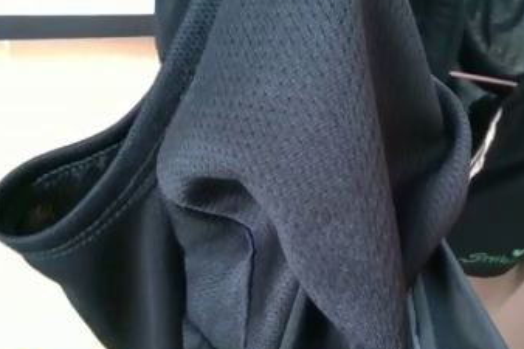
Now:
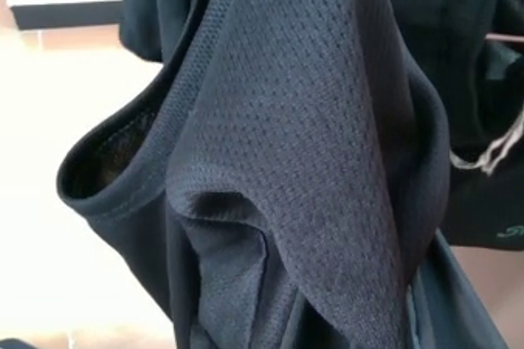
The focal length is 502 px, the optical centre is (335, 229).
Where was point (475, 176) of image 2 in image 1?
hidden
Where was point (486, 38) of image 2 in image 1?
[451, 75]
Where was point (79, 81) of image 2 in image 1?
[48, 94]
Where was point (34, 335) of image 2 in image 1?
out of view
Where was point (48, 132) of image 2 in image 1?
[14, 144]
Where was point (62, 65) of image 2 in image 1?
[31, 77]
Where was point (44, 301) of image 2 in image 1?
[4, 317]
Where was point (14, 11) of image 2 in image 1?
out of view
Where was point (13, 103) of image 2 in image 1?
out of view
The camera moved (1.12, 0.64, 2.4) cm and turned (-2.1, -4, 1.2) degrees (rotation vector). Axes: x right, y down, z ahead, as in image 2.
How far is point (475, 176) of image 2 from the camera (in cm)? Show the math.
Match in image 1: hidden, so can't triangulate
Depth by eye ≈ 56.8 cm
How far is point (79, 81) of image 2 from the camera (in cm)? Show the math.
Match in image 1: (48, 94)
Lens distortion: small
Corrected for the turn = (48, 94) rotated by (2.1, 4, -1.2) degrees = (87, 85)
Parallax in x = 87 − 79 = 8 px, too small to triangulate
Depth by eye ≈ 149.5 cm
